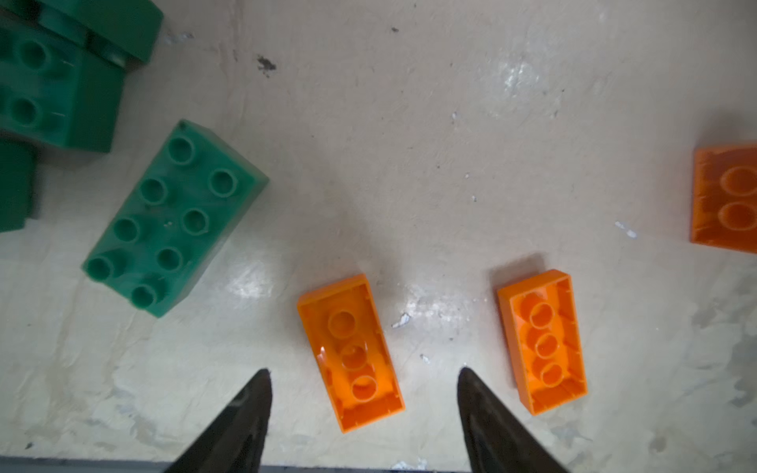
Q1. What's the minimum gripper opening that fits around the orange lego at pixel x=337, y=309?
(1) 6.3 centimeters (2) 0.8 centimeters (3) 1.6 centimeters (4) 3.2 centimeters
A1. 4

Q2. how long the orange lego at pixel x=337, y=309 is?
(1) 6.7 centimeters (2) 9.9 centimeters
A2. 1

